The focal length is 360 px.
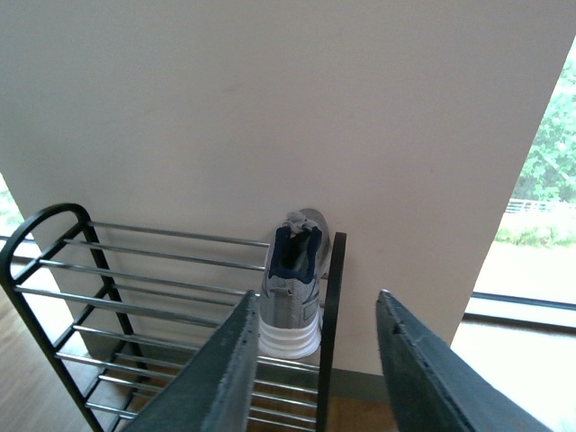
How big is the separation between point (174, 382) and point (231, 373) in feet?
0.035

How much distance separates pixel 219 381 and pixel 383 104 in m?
0.495

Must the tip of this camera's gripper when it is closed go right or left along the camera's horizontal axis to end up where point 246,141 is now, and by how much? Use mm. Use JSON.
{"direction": "left", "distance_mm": 73}

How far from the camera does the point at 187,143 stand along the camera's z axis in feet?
1.894

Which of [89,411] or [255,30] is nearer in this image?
[255,30]

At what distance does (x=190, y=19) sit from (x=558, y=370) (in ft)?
4.183

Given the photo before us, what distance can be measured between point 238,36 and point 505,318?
1.219 meters

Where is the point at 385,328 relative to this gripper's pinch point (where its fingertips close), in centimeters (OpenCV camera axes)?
(1.6, 0.4, -1.2)

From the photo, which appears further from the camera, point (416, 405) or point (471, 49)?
point (471, 49)

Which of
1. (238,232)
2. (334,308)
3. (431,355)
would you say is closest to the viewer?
(431,355)

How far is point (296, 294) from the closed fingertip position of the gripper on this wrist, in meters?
0.335

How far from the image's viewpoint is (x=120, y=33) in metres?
0.504

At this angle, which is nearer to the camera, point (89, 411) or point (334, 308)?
point (334, 308)

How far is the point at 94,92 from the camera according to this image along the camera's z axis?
556 millimetres

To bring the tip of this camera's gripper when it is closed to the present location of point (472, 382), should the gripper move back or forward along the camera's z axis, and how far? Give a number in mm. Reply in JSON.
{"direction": "back", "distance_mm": 35}

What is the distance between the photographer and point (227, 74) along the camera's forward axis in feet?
1.672

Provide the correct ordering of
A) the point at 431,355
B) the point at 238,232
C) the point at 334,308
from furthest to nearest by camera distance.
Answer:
the point at 238,232
the point at 334,308
the point at 431,355

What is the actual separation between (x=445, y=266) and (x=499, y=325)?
2.438ft

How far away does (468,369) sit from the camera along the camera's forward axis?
0.069 m

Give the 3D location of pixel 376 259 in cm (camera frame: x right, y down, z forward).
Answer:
(15.5, 6.9, 62.8)

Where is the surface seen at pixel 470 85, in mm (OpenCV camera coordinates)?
(240, -178, 468)

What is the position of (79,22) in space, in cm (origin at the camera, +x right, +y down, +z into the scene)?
(-29.6, -28.1, 50.3)

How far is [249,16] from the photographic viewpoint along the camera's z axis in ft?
1.529

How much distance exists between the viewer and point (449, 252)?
1.980ft

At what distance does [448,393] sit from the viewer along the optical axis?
63 millimetres

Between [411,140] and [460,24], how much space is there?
0.154m

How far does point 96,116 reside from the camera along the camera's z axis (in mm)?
577
